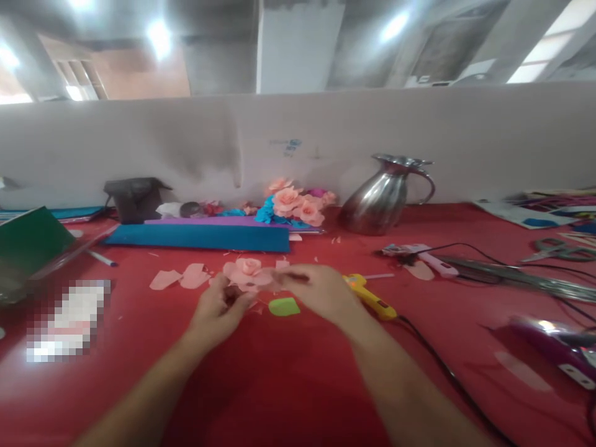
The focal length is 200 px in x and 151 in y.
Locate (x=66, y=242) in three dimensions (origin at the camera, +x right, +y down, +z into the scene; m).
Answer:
(-0.601, 0.069, 0.364)

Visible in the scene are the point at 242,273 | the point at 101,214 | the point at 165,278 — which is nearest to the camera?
the point at 242,273

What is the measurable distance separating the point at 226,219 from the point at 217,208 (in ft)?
0.24

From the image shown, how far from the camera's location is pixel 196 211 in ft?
1.85

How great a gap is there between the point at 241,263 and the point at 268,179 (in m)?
0.42

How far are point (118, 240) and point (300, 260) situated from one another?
48.5 centimetres

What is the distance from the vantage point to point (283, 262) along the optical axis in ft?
1.48

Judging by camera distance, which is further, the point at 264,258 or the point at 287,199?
the point at 287,199

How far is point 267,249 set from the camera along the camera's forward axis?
0.49m

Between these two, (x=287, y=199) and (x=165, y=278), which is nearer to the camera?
(x=165, y=278)

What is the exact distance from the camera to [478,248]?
0.64m

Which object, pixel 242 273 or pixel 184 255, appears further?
pixel 184 255

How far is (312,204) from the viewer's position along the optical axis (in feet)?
1.66

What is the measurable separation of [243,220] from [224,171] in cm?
19.8

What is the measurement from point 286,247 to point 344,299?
0.28m

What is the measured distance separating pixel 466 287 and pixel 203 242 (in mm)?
560

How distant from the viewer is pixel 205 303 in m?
0.23

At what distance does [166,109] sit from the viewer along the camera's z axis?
0.43 metres

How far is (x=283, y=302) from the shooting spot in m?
0.36

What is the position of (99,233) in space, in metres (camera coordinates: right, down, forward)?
(-0.579, 0.040, 0.441)

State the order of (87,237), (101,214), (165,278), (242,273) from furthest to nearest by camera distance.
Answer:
(101,214) > (87,237) > (165,278) > (242,273)

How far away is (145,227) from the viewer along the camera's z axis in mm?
452

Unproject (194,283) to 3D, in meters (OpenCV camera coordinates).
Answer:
(-0.208, 0.166, 0.361)
